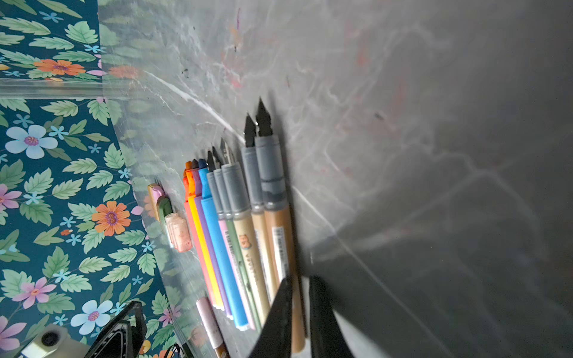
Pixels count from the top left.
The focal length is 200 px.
1. Work out how far the wallpaper located at (x=61, y=185) is from the camera's viewpoint. I need it in m.
0.596 meters
2. How far is point (x=258, y=89) away from the wallpaper located at (x=61, y=185)? I need it in m.
0.855 meters
3. How distant is point (x=301, y=270) from point (x=400, y=279)? I need it in m.
0.051 meters
4. I need the actual distance from point (x=531, y=338) to point (x=339, y=115), not the on-screen one. I need it in m.
0.071 meters
5. Okay, how far behind point (x=339, y=115) does point (x=156, y=319) sit? I need it in m.
0.652 meters
6. Tell me how far into the scene point (x=258, y=89) sits, measured from the camera. I need it in m.
0.094 meters
7. Estimate the real-world distance between point (x=458, y=306) and point (x=156, y=319). I need it in m.
0.981 meters
8. Tell me the distance from the camera to point (x=531, y=338). I need it in m.
0.047 meters
